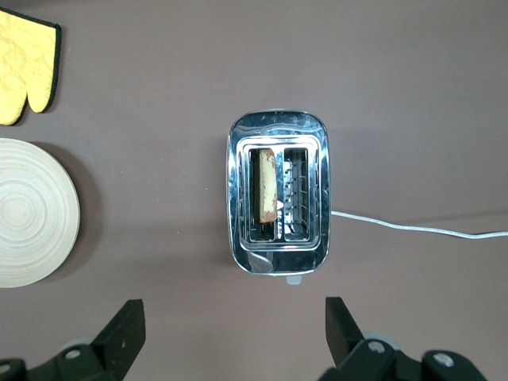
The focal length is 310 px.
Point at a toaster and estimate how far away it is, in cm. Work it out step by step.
Pixel: (278, 164)
Opposite edges: (276, 109), (280, 275)
Size in the image = √((280 - 276)² + (275 - 109)²) = 166 px
True size ≈ 24.5 cm
Distance from the camera = focal length · true size / size in the image = 310 · 24.5 / 166 = 45.8 cm
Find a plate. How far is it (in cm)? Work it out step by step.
Pixel: (40, 204)
Opposite edges: (39, 148), (39, 279)
Size in the image = 279 - 148 = 131 px
True size ≈ 26.4 cm
Distance from the camera = focal length · true size / size in the image = 310 · 26.4 / 131 = 62.5 cm
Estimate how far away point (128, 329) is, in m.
0.130
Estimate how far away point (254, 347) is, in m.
0.652
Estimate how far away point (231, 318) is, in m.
0.650
